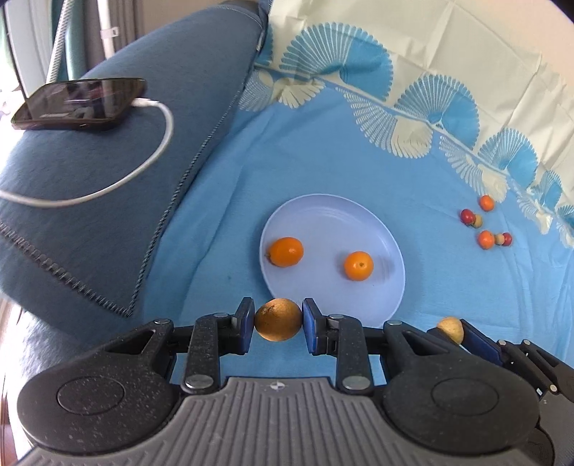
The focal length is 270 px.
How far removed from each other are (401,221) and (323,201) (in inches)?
5.95

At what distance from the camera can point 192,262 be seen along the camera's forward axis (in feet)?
0.97

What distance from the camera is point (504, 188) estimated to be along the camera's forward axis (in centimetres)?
53.5

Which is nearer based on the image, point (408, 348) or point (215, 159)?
point (408, 348)

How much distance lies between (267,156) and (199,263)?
20.6 cm

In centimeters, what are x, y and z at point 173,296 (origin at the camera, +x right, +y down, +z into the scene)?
(-11.6, 6.2, 27.3)

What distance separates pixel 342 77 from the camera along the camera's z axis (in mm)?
502

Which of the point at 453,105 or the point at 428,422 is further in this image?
the point at 453,105

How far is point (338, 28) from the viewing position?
428mm

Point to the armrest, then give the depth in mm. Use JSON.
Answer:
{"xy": [107, 161], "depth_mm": 179}

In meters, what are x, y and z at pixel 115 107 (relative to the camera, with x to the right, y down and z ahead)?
(-0.142, -0.115, 0.178)

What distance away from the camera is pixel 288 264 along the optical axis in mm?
308

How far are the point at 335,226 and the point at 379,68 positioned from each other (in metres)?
0.41

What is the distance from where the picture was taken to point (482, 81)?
0.44 meters

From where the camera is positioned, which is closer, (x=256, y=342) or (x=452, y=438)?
(x=452, y=438)

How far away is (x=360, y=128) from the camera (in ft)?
1.57

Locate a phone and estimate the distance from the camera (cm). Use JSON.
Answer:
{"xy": [80, 104], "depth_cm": 17.2}

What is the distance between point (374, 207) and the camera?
409 mm

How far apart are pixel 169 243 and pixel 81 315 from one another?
15.2cm
